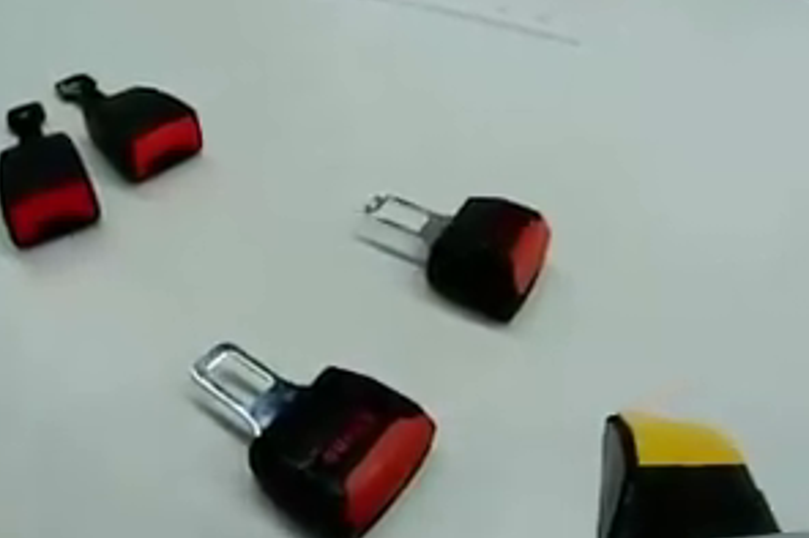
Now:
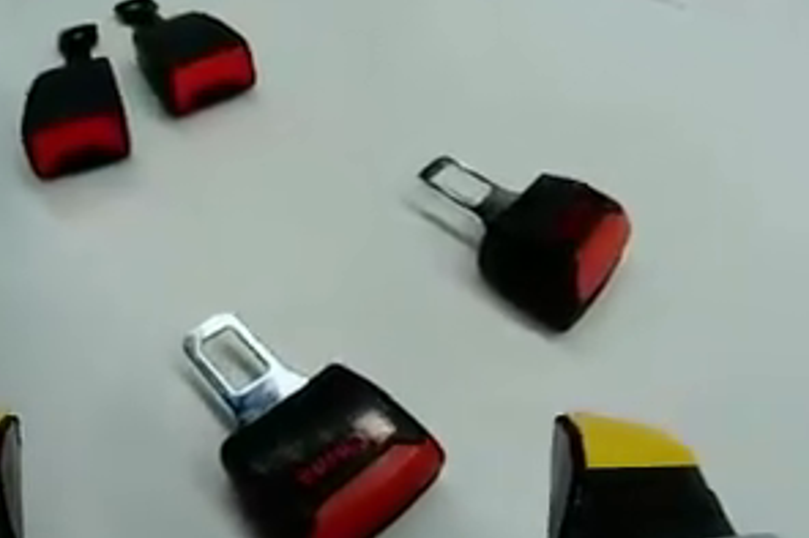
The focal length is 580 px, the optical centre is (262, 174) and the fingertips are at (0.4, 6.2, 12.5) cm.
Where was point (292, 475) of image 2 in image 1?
[318, 463]
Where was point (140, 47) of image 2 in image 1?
[92, 122]
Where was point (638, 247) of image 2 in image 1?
[558, 246]
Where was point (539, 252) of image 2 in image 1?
[477, 261]
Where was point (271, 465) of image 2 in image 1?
[301, 458]
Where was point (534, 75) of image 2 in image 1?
[447, 117]
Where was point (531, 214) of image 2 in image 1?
[465, 231]
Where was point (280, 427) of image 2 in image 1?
[300, 425]
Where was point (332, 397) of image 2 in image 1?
[338, 394]
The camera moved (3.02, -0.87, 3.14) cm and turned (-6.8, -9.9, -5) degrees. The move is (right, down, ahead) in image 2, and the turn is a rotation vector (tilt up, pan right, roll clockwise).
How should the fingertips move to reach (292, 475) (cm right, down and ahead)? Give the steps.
Same point in image 1: (318, 463)
Lens distortion: noticeable, but triangulation still works here
Without the rotation = (318, 463) rotated by (6.8, 9.9, 5) degrees = (394, 396)
Disparity in x = 394 - 292 = 102 px
Pixels from centre = 394 - 262 = 132 px
Depth = (focal length * move right - pixels from centre * move ahead) / disparity = (580 * 3.02 - 132 * 3.14) / 102 = (1751.6 - 414.48) / 102 = 1337.12 / 102 = 13.1 cm
Right of the camera ~ 0.7 cm
Down from the camera ~ 7.6 cm
Offset = (right, down, depth) - fingertips = (0.7, 7.6, 13.1) - (0.4, 6.2, 12.5) = (0.3, 1.4, 0.6) cm
Between the fingers? maybe
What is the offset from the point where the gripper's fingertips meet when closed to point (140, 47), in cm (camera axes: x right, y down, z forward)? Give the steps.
Same point in image 1: (92, 122)
Lens distortion: small
Without the rotation = (92, 122) rotated by (6.8, 9.9, 5) degrees = (202, 44)
Disparity in x = 202 - 140 = 62 px
Pixels from centre = 202 - 262 = -60 px
Depth = (focal length * move right - pixels from centre * move ahead) / disparity = (580 * 3.02 - (-60) * 3.14) / 62 = (1751.6 - (-188.4)) / 62 = 1940 / 62 = 31.3 cm
Right of the camera ~ -6.8 cm
Down from the camera ~ -7.1 cm
Offset = (right, down, depth) - fingertips = (-6.8, -7.1, 31.3) - (0.4, 6.2, 12.5) = (-7.2, -13.3, 18.8) cm
Between the fingers? no
